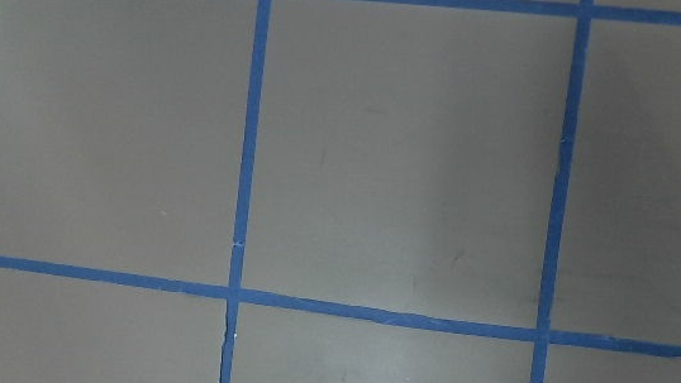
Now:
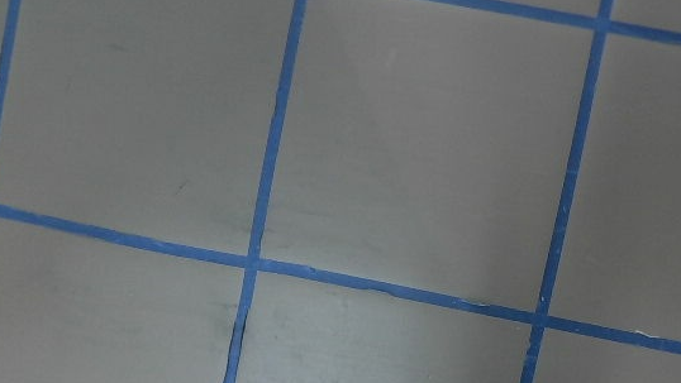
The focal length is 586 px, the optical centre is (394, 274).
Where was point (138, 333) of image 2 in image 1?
out of view
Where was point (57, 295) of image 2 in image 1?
out of view
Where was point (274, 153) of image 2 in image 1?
[560, 214]
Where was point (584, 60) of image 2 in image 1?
out of view
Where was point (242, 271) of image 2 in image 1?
[531, 345]
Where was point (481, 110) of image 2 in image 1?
out of view
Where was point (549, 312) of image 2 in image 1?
out of view
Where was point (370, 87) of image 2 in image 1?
[668, 132]
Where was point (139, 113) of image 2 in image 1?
[405, 180]
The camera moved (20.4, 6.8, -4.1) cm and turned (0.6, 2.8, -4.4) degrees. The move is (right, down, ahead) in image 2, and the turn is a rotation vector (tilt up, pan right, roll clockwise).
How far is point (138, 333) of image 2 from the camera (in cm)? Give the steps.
Match in image 1: out of view, so can't triangulate
Estimated depth: about 49.5 cm
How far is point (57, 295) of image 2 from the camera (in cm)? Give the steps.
Match in image 1: out of view, so can't triangulate
Estimated depth: about 49.8 cm
